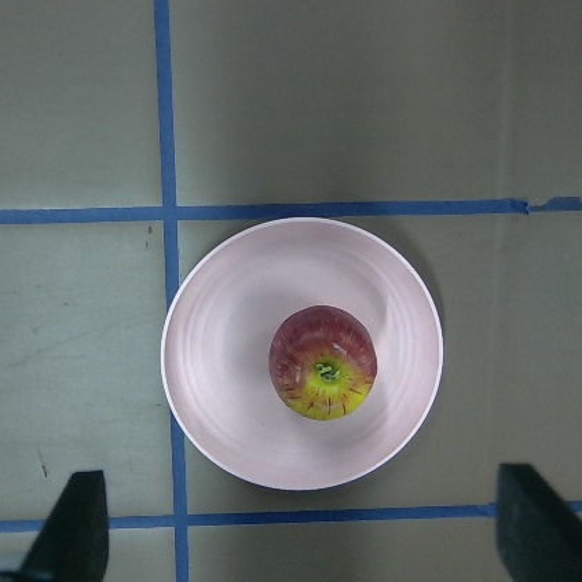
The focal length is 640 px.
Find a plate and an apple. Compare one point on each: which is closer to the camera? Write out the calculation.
Plate: at (281, 266), depth ≈ 46.2 cm
Apple: at (321, 355), depth ≈ 40.6 cm
Comparison: 40.6 < 46.2
Closer: apple
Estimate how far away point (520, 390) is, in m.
0.485
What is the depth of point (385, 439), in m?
0.470
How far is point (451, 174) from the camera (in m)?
0.457
